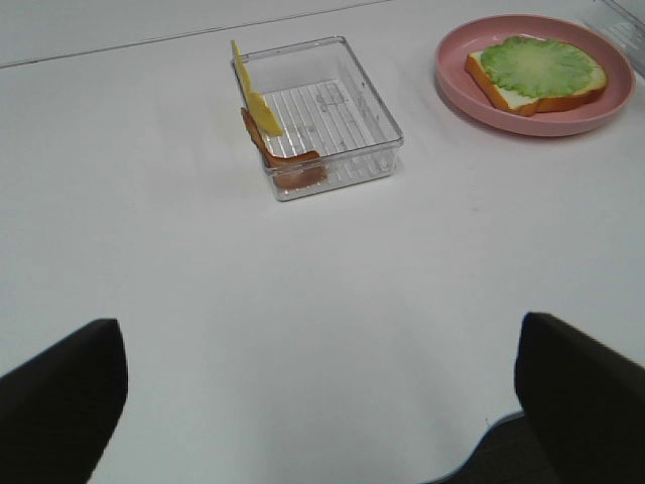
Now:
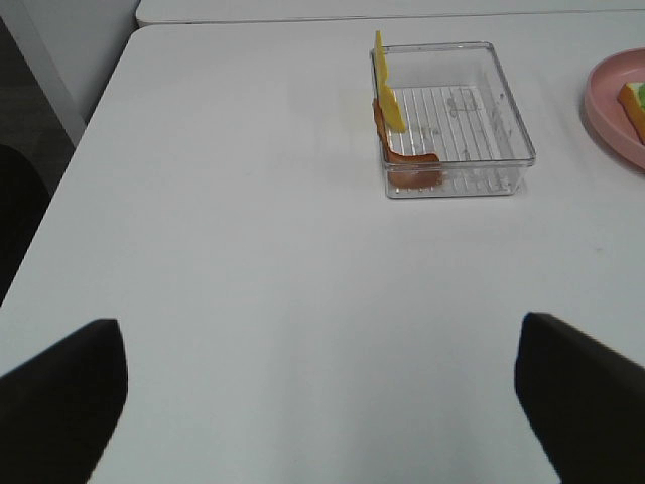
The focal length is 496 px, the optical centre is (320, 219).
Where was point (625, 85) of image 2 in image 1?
[468, 55]
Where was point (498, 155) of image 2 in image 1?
[372, 141]
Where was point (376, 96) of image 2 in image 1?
[244, 105]
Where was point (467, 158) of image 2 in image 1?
[344, 149]
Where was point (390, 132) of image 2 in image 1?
[268, 137]
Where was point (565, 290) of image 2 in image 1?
[454, 252]
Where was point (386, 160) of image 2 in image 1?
[268, 166]
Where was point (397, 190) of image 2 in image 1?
[286, 192]
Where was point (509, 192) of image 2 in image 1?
[388, 173]
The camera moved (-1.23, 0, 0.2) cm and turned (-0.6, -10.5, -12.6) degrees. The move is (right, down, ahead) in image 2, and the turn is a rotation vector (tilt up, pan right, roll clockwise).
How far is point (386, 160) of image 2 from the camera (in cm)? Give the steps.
Same point in image 1: (268, 166)
Lens distortion: small
Corrected for the turn = (268, 166) rotated by (0.6, 10.5, 12.6) degrees = (372, 161)
Parallax in x = 372 − 386 = -14 px
Pixels from centre = 372 − 320 = 52 px
Depth = (focal length × move right − pixels from centre × move ahead) ÷ parallax = (496 × (-1.23) − 52 × 0.2) ÷ (-14) = (-610.08 − 10.4) ÷ (-14) = -620.48 ÷ (-14) = 44.3 cm
